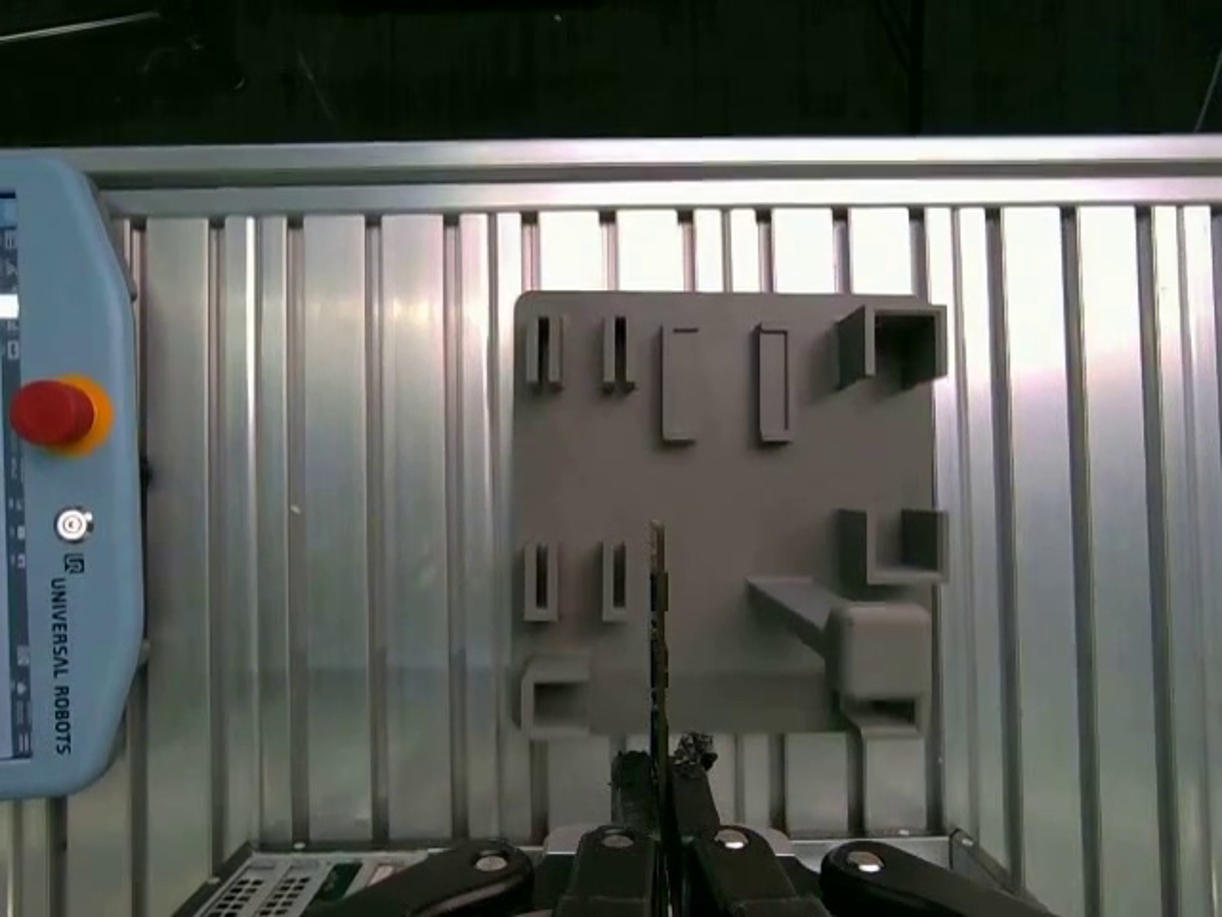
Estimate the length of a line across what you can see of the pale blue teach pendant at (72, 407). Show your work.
Physical size ≈ 28.5 cm
Opposite edges: (72, 170), (72, 791)
Size in the image = 791 - 170 = 621 px
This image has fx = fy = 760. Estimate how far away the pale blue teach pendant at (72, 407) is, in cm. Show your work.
Distance from the camera = focal length * physical size / size in the image = 760 * 28.5 / 621 = 34.9 cm
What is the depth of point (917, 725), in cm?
33.3
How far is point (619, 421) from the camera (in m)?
0.372
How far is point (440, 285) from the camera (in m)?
0.379
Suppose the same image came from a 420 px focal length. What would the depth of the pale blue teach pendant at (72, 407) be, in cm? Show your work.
Distance from the camera = focal length * physical size / size in the image = 420 * 28.5 / 621 = 19.3 cm
